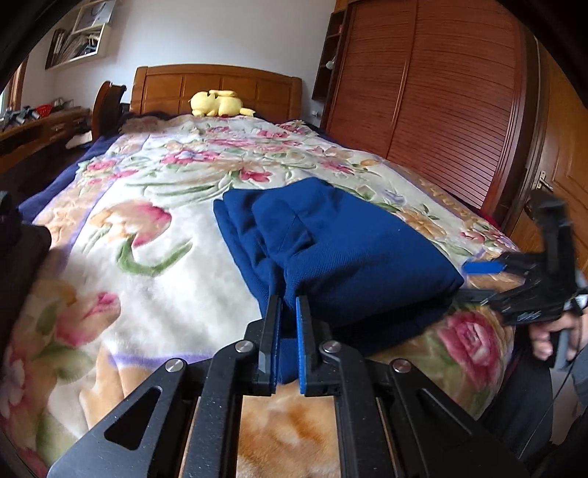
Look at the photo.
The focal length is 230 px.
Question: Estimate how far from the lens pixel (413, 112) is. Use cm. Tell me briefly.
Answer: Depth: 83.2 cm.

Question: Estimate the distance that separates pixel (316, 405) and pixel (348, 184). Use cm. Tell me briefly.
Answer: Just about 55.0 cm.

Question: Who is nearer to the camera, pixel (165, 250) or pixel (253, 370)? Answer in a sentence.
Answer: The nearer one is pixel (253, 370).

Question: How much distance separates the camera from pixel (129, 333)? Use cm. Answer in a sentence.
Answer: It's about 13.7 cm away.

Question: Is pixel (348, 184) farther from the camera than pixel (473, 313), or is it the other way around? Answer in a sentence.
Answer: Pixel (348, 184) is the farther one.

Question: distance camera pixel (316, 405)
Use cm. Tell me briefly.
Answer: Depth: 11.9 cm.

